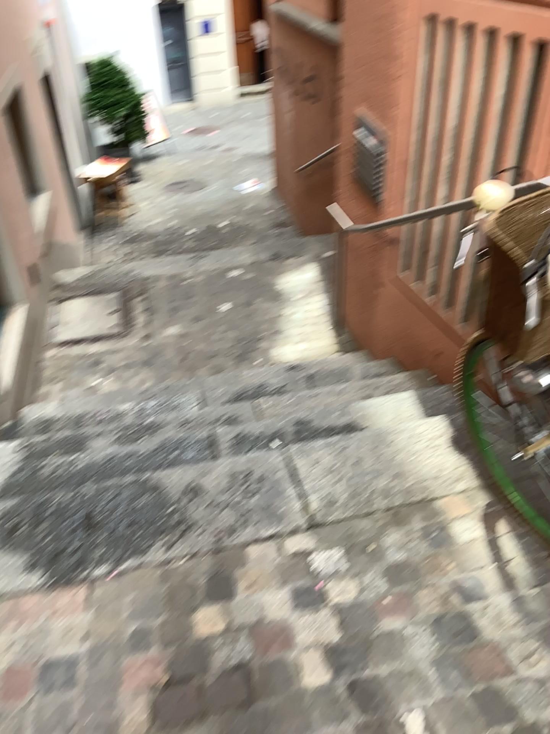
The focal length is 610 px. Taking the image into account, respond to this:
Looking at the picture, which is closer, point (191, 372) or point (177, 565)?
point (177, 565)

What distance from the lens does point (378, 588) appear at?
169 centimetres

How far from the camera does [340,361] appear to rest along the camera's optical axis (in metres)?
3.70

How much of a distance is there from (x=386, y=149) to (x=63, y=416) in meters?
2.14

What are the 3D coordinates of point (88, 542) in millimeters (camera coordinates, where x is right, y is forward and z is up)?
(-577, 1902, -570)

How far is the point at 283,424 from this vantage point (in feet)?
8.48

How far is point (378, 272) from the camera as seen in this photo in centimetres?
348

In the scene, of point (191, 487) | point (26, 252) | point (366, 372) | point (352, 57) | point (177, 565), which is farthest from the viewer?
point (26, 252)

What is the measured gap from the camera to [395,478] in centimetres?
207

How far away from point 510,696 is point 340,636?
0.41 m

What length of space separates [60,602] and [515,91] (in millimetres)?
2164

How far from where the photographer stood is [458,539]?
1.82 m

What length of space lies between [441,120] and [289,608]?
1985mm

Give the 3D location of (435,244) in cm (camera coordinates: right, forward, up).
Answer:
(74, 280, 53)

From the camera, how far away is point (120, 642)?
1.60m

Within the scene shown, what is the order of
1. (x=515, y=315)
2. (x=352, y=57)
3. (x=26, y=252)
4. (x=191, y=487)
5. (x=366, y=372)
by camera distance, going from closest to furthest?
1. (x=515, y=315)
2. (x=191, y=487)
3. (x=366, y=372)
4. (x=352, y=57)
5. (x=26, y=252)

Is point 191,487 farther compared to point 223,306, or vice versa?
point 223,306

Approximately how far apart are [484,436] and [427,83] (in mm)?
1488

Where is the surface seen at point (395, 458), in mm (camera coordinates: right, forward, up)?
(429, 2152, -352)

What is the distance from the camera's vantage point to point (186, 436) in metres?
2.59

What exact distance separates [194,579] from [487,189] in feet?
4.89

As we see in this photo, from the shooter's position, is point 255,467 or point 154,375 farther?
point 154,375

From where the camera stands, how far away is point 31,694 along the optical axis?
1495mm
